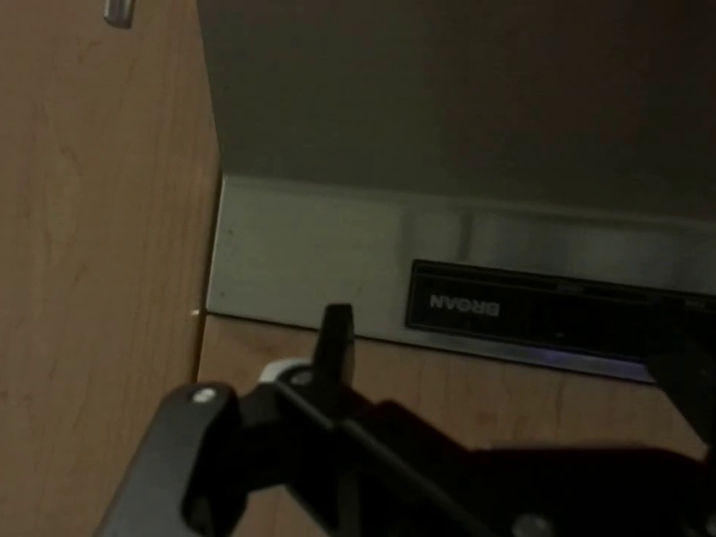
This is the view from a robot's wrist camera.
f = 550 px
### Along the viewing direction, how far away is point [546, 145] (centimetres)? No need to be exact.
19

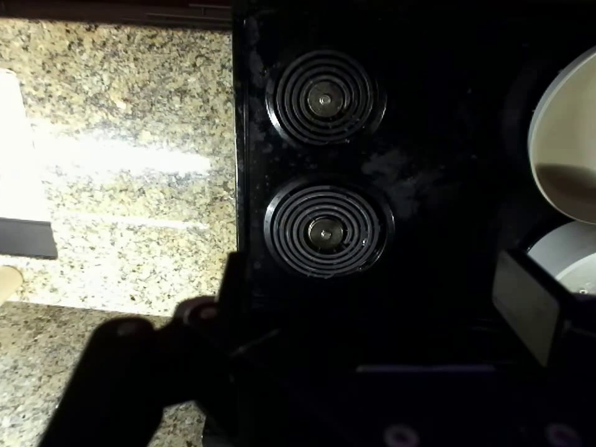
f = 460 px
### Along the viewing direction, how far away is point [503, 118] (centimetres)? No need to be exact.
72

